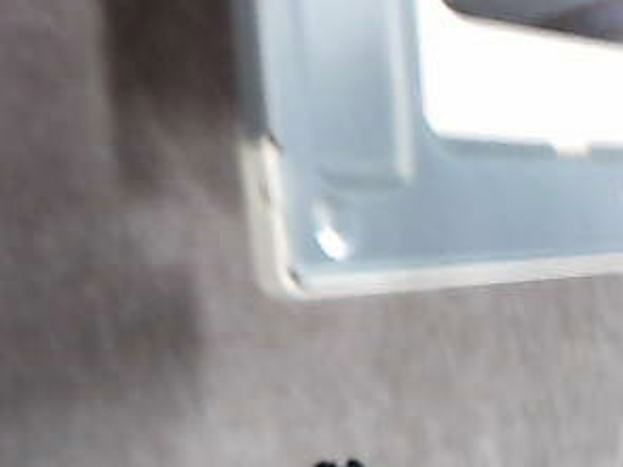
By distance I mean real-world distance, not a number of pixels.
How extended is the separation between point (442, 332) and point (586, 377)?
57 millimetres

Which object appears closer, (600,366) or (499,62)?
(499,62)

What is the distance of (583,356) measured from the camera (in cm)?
24.0

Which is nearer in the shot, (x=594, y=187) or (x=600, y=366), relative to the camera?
(x=594, y=187)

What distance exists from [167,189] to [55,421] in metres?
0.04

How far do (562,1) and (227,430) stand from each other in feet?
0.46

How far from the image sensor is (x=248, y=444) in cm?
16.8

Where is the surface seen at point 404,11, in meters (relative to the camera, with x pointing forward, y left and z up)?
(0.138, -0.013, 0.031)

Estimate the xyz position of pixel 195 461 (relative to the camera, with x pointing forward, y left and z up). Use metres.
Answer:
(0.161, 0.020, -0.039)

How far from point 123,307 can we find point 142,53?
0.04m

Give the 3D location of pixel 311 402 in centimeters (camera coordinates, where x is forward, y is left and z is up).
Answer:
(17.9, 0.0, -3.2)

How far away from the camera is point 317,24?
0.416 feet

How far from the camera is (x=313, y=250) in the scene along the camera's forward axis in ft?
0.40

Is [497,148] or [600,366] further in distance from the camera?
[600,366]

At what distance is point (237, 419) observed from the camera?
0.17 meters

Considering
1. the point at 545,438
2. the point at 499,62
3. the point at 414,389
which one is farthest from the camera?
the point at 545,438

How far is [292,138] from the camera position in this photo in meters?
0.12

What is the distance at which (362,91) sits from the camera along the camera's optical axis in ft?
0.43

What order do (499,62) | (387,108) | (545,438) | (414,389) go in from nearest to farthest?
1. (387,108)
2. (499,62)
3. (414,389)
4. (545,438)

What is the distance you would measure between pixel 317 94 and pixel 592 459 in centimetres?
15.3

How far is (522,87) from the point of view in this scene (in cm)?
15.7

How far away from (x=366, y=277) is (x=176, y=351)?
0.04 meters

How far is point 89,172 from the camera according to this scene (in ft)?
0.50
